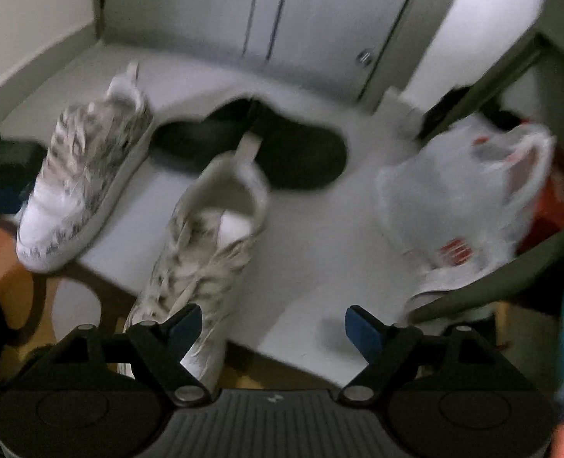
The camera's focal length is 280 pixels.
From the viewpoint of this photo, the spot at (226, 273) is 21.8 cm away.
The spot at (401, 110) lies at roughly 51.6 cm from the camera.
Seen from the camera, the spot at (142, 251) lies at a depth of 30.9 cm.
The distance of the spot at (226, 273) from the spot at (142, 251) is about 15.2 cm.
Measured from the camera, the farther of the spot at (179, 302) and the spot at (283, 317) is the spot at (283, 317).
